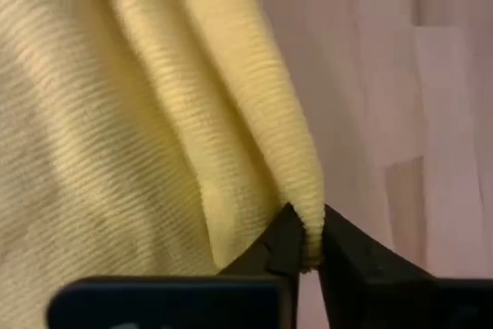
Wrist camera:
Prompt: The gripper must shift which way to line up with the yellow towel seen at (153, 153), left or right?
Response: left

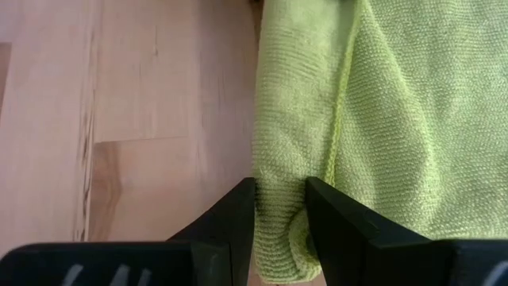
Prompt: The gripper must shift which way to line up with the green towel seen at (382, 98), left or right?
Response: right

